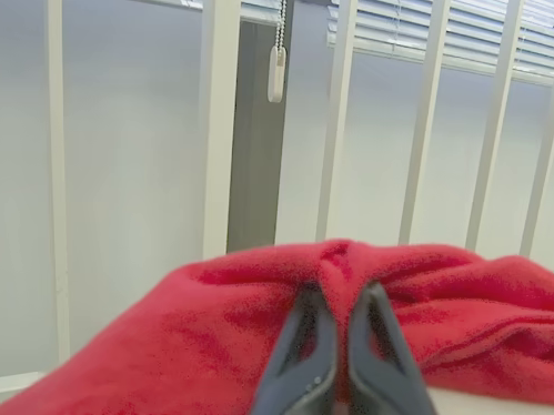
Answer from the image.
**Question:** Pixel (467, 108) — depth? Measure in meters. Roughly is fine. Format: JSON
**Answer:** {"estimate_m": 1.20}

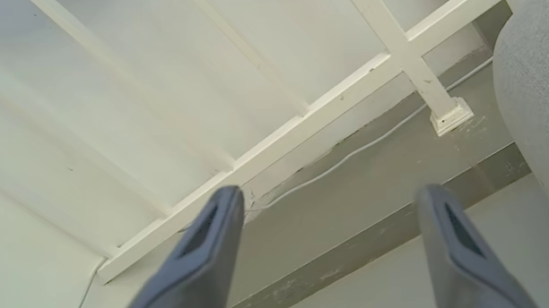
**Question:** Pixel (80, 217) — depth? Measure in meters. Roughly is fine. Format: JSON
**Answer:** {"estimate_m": 1.02}

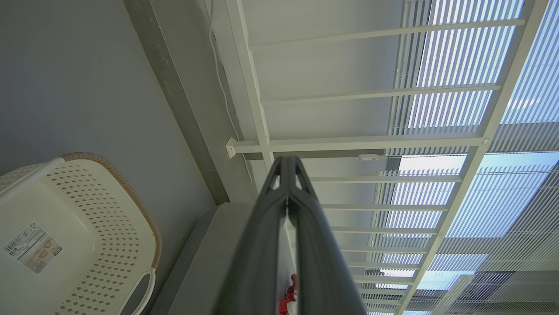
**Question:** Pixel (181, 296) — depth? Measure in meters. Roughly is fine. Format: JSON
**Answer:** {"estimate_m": 0.52}

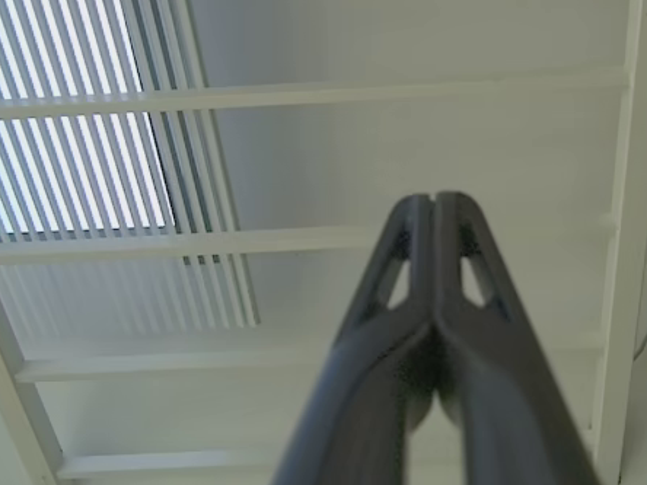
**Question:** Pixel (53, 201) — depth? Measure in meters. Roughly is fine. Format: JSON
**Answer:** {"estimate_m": 1.11}

